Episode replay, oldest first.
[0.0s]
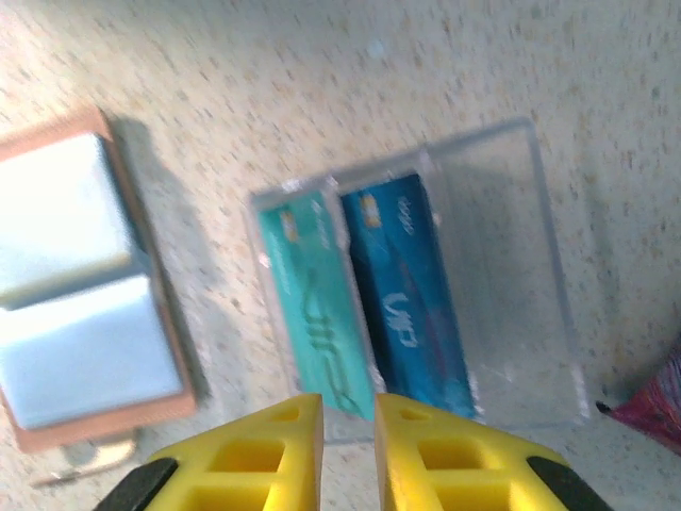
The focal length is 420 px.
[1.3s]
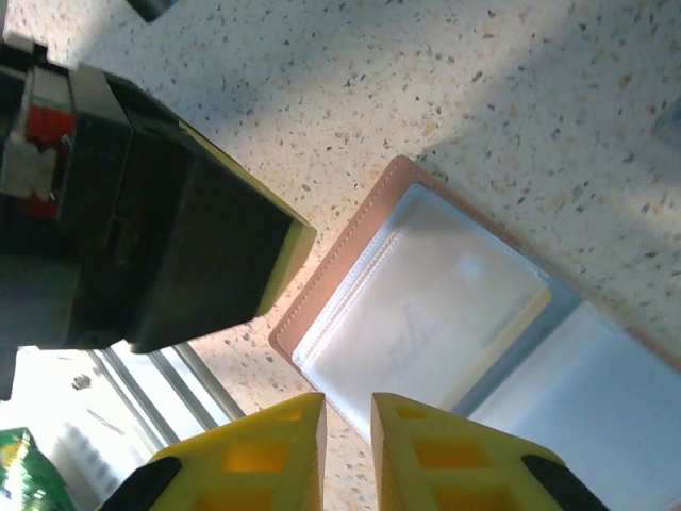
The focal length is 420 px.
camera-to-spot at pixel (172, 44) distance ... 213 millimeters.
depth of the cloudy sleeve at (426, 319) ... 158 millimeters.
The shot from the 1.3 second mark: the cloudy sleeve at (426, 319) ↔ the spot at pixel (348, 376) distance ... 41 millimeters.
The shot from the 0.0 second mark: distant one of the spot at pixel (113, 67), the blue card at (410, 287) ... The spot at pixel (113, 67).
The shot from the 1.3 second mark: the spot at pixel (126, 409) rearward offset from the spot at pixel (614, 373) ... 116 millimeters.
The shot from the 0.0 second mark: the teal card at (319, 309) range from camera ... 171 millimeters.
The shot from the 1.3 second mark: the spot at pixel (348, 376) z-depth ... 172 millimeters.
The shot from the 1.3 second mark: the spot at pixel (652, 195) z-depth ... 134 millimeters.
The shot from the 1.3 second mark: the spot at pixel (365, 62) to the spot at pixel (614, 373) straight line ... 146 millimeters.
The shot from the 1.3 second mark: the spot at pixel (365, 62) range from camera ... 171 millimeters.
